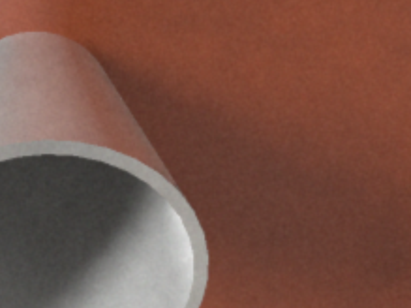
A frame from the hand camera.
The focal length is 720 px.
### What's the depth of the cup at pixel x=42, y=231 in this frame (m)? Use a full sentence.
The cup at pixel x=42, y=231 appears at a camera distance of 0.200 m.

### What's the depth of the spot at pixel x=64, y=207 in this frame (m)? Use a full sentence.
The spot at pixel x=64, y=207 appears at a camera distance of 0.208 m.

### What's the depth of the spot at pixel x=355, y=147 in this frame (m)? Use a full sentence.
The spot at pixel x=355, y=147 appears at a camera distance of 0.253 m.

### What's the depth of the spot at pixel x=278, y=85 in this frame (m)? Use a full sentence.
The spot at pixel x=278, y=85 appears at a camera distance of 0.234 m.

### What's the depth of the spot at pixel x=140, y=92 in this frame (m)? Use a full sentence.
The spot at pixel x=140, y=92 appears at a camera distance of 0.224 m.

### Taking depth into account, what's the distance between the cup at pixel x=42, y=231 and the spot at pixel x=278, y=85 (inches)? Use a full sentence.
The spot at pixel x=278, y=85 lies at a distance from the cup at pixel x=42, y=231 of about 3.5 in.

